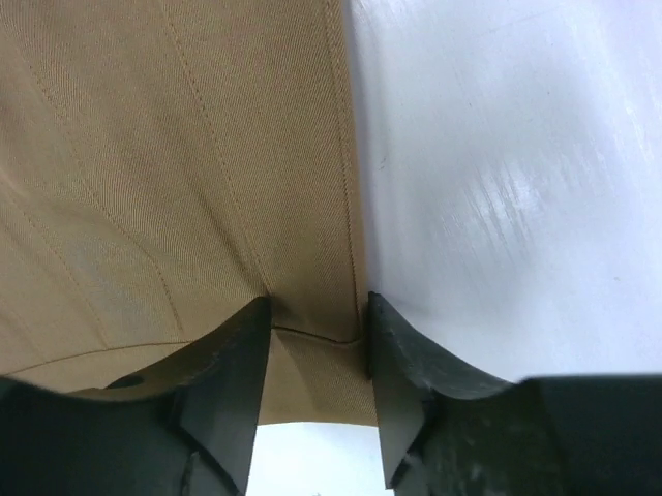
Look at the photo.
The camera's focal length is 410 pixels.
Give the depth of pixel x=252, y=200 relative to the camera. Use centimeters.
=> 13.5 cm
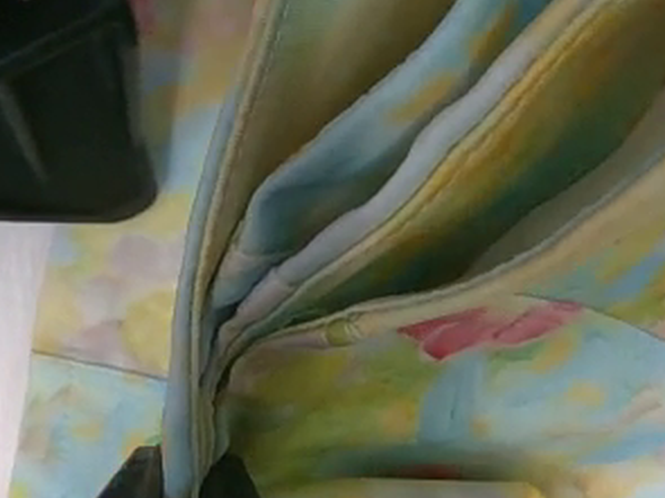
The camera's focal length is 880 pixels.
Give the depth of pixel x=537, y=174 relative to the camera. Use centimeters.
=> 17.6 cm
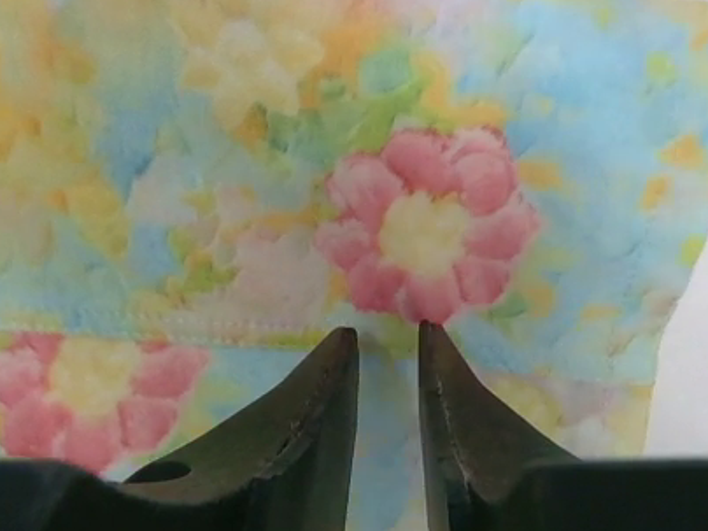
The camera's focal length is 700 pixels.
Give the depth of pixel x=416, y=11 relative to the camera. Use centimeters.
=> 15.2 cm
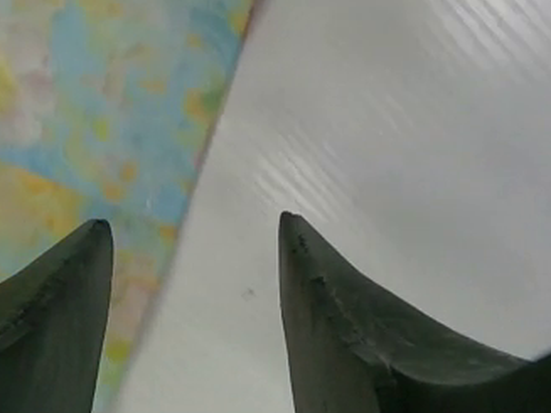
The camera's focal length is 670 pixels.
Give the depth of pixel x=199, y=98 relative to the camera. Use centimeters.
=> 20.0 cm
